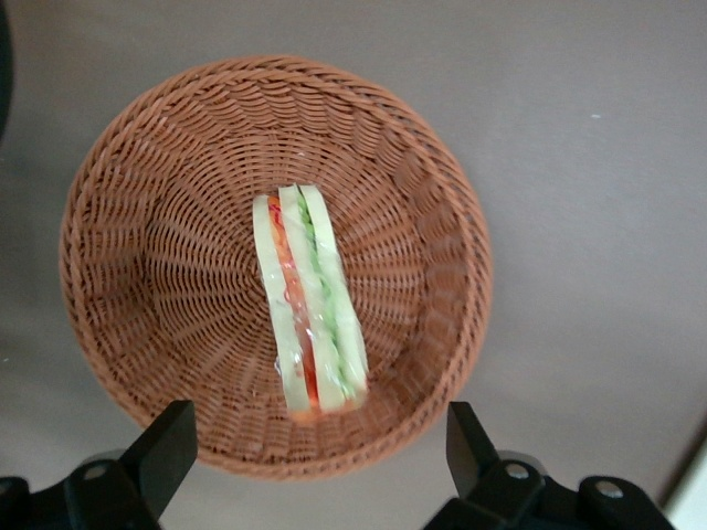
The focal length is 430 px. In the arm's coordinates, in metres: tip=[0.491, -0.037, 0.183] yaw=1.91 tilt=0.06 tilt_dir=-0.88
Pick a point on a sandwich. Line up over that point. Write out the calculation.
Sandwich: pixel (308, 301)
Spot straight below the gripper: (343, 330)
Error right in the picture: about -0.021 m
Error up in the picture: about 0.017 m
Picture right, in the arm's axes = (cos(yaw), sin(yaw)) = (cos(1.91), sin(1.91)) = (-0.333, 0.943)
Picture up, in the arm's axes = (-sin(yaw), cos(yaw)) = (-0.943, -0.333)
Move = error right * picture right + error up * picture up = -0.021 * (-0.333, 0.943) + 0.017 * (-0.943, -0.333) = (-0.009, -0.025) m
Goal = tip + move = (0.491, -0.037) + (-0.009, -0.025) = (0.482, -0.062) m
Distance to move = sqrt((-0.009)^2 + (-0.025)^2) = 0.027 m
Lined up already (within 0.02 m)? 0.027 >= 0.02, so no
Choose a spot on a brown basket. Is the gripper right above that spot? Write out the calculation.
Brown basket: pixel (133, 167)
Spot straight below the gripper: (343, 330)
Error right in the picture: about -0.148 m
Error up in the picture: about 0.099 m
Picture right, in the arm's axes = (cos(yaw), sin(yaw)) = (cos(1.91), sin(1.91)) = (-0.333, 0.943)
Picture up, in the arm's axes = (-sin(yaw), cos(yaw)) = (-0.943, -0.333)
Move = error right * picture right + error up * picture up = -0.148 * (-0.333, 0.943) + 0.099 * (-0.943, -0.333) = (-0.044, -0.173) m
Goal = tip + move = (0.491, -0.037) + (-0.044, -0.173) = (0.447, -0.210) m
Distance to move = sqrt((-0.044)^2 + (-0.173)^2) = 0.179 m
Lined up (within 0.02 m)? 0.179 >= 0.02, so no
